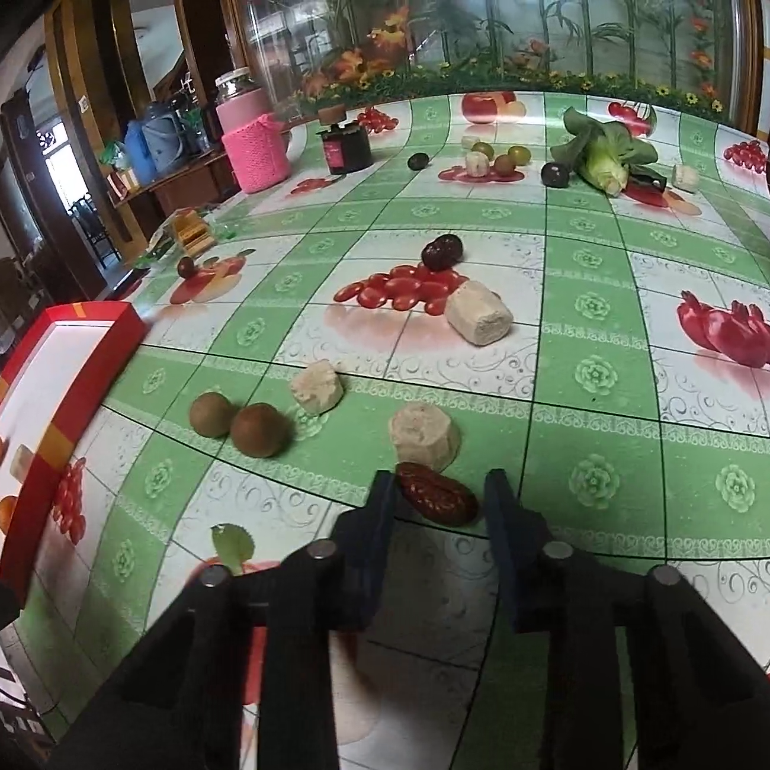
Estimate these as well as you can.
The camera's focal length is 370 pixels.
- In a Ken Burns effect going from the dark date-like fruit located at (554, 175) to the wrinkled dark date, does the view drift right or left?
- left
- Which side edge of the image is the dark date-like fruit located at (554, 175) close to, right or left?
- right
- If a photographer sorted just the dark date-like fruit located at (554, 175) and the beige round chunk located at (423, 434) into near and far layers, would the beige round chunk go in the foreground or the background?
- the foreground
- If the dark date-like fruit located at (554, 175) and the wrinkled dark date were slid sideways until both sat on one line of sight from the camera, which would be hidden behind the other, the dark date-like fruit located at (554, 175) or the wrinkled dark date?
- the dark date-like fruit
